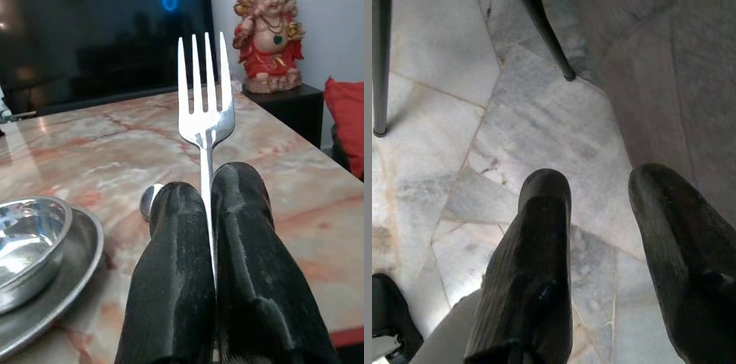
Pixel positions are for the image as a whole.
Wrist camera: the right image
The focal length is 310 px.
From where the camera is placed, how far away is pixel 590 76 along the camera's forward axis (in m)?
0.664

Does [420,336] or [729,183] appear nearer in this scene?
[729,183]

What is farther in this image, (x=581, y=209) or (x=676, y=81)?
(x=581, y=209)

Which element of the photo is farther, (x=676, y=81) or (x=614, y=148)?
(x=614, y=148)

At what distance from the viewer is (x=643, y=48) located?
0.288 metres

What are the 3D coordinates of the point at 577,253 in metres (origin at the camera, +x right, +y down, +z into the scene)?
(0.051, 0.152, 0.653)

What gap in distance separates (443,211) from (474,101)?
23.7 centimetres

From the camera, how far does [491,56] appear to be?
64.8 cm

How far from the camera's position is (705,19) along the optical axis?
253 mm

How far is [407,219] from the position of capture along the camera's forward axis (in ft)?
2.104

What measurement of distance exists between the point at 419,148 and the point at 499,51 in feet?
0.859

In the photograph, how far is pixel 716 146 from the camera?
0.840 ft

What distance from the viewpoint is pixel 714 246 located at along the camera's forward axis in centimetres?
6.0

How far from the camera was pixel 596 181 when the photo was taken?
651 millimetres

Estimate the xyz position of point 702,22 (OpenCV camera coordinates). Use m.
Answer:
(0.126, -0.135, 0.254)

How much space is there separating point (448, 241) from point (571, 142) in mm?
323

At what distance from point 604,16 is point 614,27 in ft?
0.065

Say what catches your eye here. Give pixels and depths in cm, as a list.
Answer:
- marble floor [530, 144]: 65.1 cm
